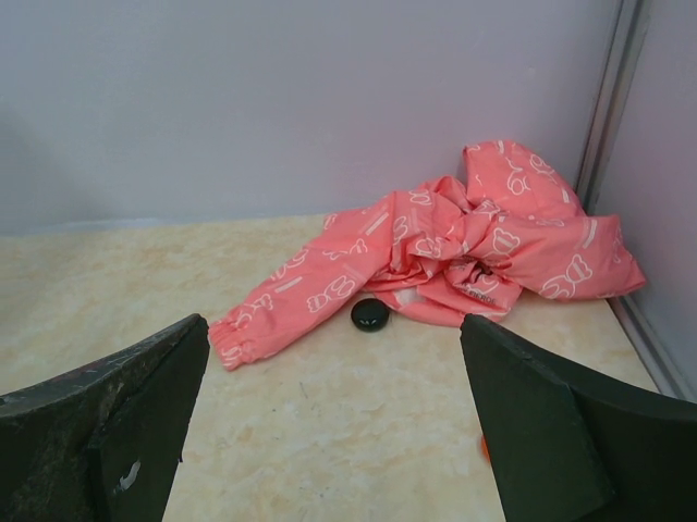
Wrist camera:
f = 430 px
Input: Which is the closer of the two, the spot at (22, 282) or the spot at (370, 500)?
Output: The spot at (370, 500) is nearer.
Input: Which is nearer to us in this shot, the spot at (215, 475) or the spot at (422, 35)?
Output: The closer one is the spot at (215, 475).
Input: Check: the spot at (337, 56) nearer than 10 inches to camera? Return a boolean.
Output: false
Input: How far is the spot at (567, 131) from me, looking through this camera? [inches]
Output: About 25.7 inches from the camera.
